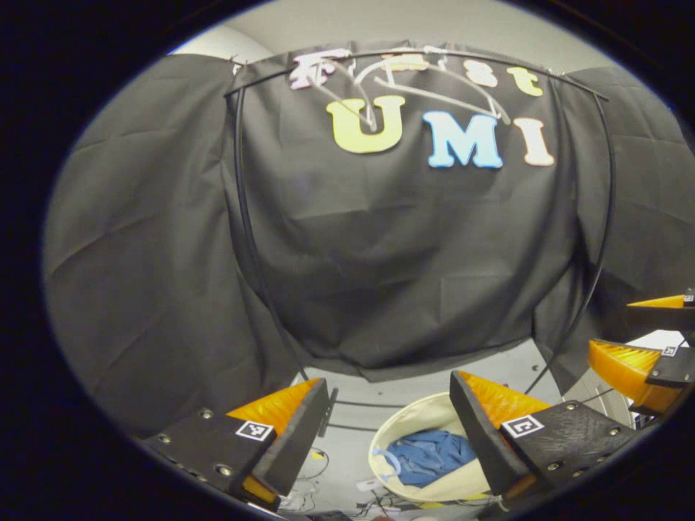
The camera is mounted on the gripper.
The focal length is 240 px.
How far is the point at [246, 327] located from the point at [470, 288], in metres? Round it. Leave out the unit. 0.96
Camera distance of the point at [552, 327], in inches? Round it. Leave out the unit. 28
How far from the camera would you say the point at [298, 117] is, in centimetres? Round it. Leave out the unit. 80
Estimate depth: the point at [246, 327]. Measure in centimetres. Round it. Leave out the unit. 90
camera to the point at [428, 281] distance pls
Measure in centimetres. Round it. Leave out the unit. 89
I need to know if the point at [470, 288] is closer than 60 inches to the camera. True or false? true
